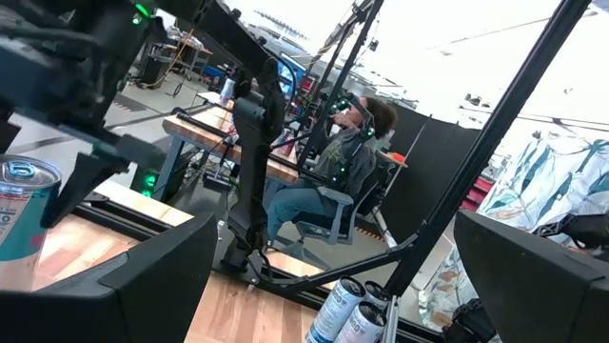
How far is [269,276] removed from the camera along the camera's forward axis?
714 mm

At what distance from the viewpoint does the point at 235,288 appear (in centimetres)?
66.3

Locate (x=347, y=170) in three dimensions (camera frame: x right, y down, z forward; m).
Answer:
(0.254, -0.025, 1.900)

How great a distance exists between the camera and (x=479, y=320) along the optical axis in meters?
0.761

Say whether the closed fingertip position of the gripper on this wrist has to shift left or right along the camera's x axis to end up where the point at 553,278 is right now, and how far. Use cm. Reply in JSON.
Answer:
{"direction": "right", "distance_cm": 4.4}

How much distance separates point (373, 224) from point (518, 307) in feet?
12.458

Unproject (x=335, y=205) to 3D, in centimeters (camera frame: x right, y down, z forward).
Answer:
(18.0, 19.3, 191.6)

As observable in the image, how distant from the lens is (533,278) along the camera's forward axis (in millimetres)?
72

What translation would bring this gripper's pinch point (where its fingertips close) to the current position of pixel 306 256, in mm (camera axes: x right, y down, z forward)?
(-6, 674, 2483)

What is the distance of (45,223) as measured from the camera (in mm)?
276

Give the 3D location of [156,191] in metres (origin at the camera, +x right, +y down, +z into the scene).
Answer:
(-0.952, 0.113, 1.949)

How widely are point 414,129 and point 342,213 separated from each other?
327.2 cm

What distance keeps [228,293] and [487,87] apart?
4810 mm

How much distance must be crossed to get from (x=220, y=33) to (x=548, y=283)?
1.269 ft

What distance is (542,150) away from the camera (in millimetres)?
2266

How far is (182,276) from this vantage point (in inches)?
3.23

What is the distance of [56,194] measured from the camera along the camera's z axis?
269 mm

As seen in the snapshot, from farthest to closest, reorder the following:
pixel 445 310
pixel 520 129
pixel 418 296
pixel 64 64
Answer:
pixel 520 129 > pixel 418 296 > pixel 445 310 > pixel 64 64

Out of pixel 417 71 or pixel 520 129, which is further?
pixel 417 71

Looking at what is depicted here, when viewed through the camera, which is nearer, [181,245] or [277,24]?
[181,245]

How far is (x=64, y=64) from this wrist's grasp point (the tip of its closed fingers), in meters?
0.264

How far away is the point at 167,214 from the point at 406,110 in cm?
466.3

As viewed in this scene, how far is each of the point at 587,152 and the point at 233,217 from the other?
7.251 feet

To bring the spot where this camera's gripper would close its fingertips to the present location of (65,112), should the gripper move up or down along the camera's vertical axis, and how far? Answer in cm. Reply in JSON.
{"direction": "up", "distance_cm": 7.0}

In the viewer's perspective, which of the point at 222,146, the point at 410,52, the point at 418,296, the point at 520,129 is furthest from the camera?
the point at 410,52

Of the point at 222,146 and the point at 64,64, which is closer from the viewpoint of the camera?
the point at 64,64

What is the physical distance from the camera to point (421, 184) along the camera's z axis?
3.608 metres
